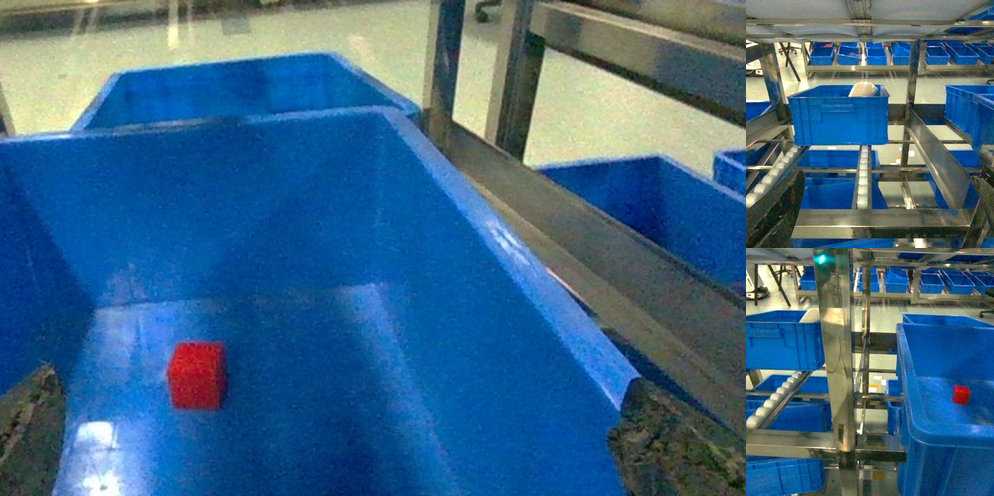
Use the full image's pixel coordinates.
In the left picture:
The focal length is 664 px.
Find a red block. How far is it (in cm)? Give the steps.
Pixel: (197, 376)
Opposite edges: (197, 342), (197, 409)
Span in pixels = 409 - 342 = 67 px
Actual span: about 4.9 cm
Distance = focal length * actual span / span in pixels = 664 * 4.9 / 67 = 48.6 cm
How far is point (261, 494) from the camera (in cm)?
41.5
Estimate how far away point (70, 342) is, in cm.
57.2
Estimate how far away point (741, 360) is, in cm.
49.2
